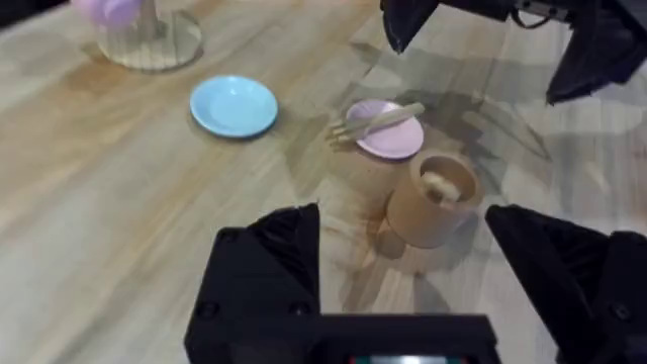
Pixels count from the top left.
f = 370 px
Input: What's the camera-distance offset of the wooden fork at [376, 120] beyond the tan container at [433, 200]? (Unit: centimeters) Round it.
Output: Close to 10 cm.
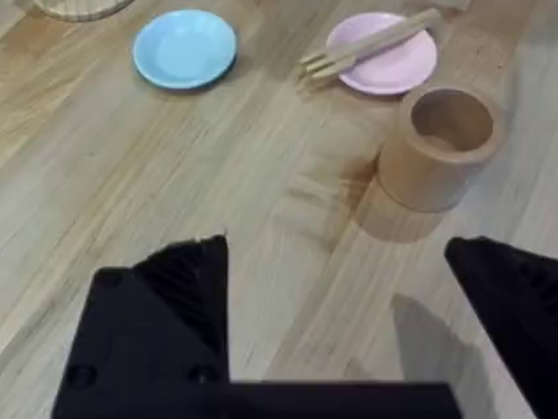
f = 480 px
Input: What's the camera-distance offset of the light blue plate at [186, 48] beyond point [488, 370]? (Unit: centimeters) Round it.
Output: Close to 10 cm.
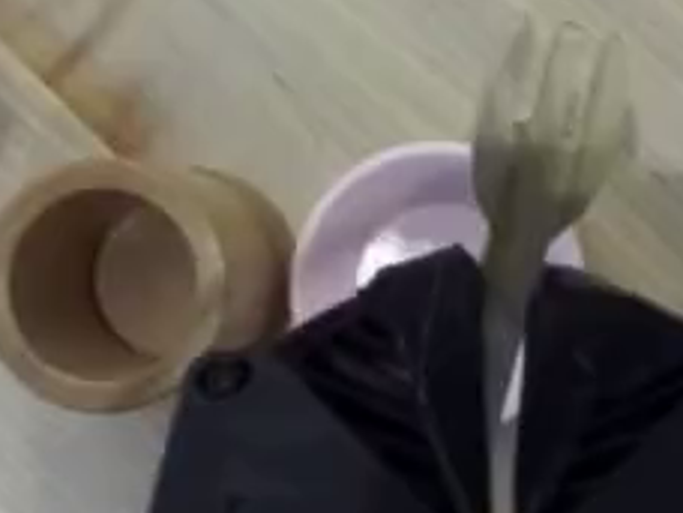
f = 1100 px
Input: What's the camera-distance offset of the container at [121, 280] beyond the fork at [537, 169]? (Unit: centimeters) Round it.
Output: Close to 11 cm.
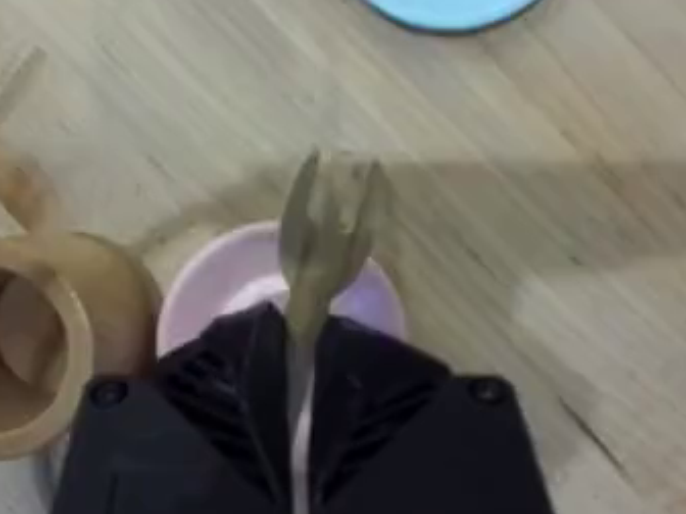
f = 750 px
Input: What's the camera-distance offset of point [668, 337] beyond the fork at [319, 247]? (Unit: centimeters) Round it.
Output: Close to 4 cm.
